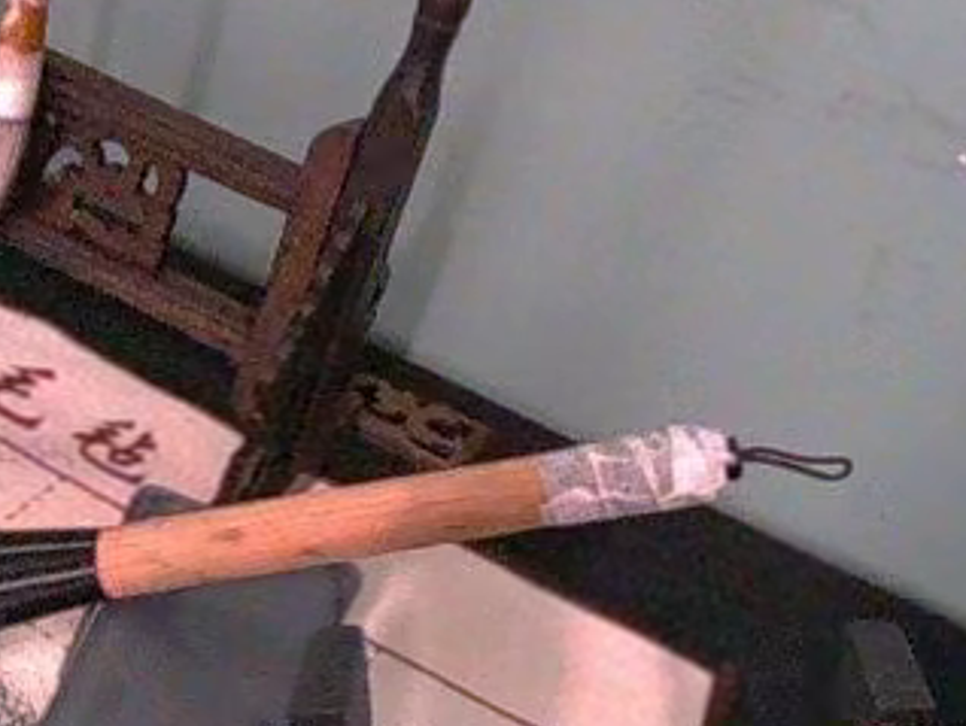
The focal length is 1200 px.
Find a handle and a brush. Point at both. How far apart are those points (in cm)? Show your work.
Handle: at (675, 466), depth ≈ 21.0 cm
Brush: at (16, 71), depth ≈ 30.2 cm
Offset in the image plane ≈ 18.0 cm
Depth offset = 30.2 - 21.0 = 9.2 cm
Total distance = sqrt(offset in the image plane^2 + depth offset^2) = sqrt(18.0^2 + 9.2^2) = 20.2 cm
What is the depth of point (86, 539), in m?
0.219
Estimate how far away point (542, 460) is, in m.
0.214
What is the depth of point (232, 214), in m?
0.461
